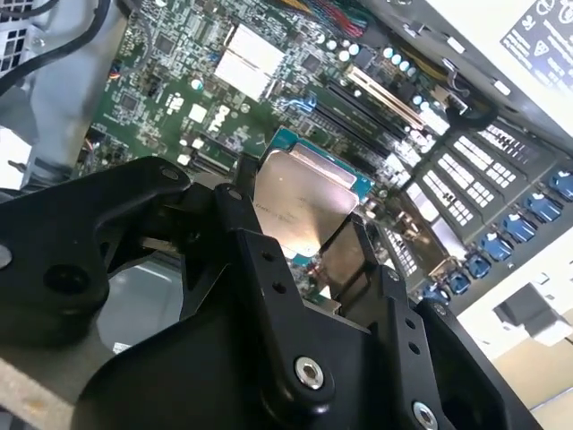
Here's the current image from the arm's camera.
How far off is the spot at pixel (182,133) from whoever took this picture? Roughly 32.0 cm
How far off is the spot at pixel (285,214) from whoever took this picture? Roughly 14.5 cm
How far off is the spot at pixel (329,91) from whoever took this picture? Roughly 30.4 cm
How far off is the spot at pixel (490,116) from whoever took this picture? Roughly 26.3 cm
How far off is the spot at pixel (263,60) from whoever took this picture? Roughly 28.4 cm
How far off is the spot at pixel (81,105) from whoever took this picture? Roughly 31.3 cm
